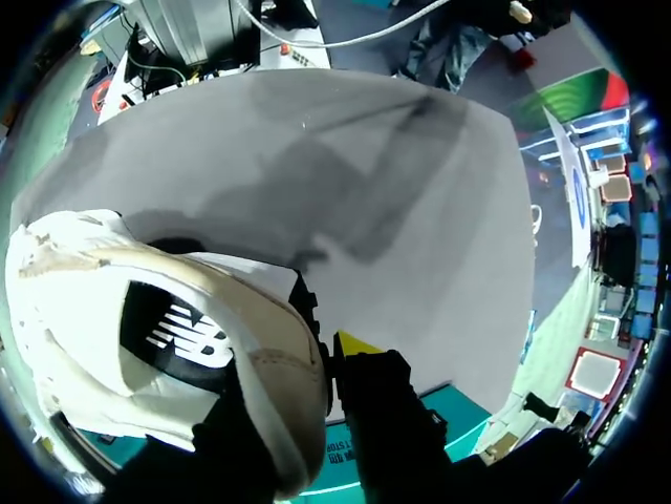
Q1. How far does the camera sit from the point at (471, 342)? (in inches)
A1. 14.6 inches.

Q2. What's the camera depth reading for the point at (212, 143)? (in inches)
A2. 10.1 inches.

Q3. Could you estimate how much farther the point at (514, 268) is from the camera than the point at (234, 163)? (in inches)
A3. 5.4 inches.

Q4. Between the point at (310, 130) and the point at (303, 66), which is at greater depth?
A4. The point at (303, 66).

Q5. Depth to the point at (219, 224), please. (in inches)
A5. 10.4 inches.

